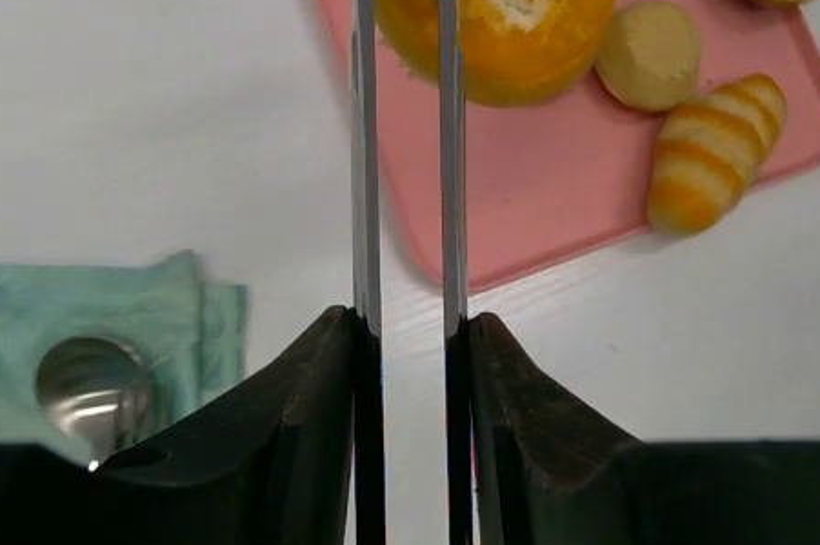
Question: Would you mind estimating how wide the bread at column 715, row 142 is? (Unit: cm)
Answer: 5.7 cm

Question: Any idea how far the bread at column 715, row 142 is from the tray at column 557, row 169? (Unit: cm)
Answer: 8.7 cm

